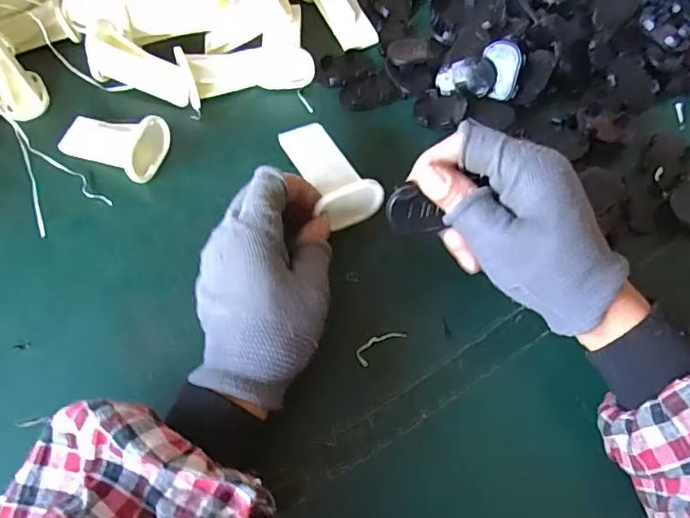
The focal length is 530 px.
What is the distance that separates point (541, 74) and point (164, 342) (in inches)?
12.98

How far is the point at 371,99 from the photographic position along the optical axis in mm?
411

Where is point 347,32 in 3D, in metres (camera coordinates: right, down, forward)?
(0.002, -0.188, 0.435)

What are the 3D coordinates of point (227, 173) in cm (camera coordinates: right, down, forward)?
(-8.8, -6.4, 39.4)

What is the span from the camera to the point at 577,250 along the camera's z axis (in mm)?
260

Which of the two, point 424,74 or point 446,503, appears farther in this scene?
point 424,74

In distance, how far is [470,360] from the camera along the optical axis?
324mm

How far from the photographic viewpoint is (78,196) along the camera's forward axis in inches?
14.94

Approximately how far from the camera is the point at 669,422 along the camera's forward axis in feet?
0.814

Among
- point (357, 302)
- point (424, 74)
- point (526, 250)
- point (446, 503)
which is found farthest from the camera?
point (424, 74)

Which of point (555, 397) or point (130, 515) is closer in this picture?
point (130, 515)

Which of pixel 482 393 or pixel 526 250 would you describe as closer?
pixel 526 250

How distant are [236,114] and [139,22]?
0.109 m

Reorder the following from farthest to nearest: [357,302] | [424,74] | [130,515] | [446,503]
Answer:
[424,74]
[357,302]
[446,503]
[130,515]

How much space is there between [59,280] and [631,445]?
359 millimetres

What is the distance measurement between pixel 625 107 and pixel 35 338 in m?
0.446

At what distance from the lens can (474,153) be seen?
279mm

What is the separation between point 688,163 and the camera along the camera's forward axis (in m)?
0.383

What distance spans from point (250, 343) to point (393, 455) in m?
0.109

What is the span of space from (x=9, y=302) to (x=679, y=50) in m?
0.524

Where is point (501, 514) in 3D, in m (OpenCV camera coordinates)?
(0.087, 0.141, 0.291)

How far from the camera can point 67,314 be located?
0.347m

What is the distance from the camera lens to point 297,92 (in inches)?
16.42
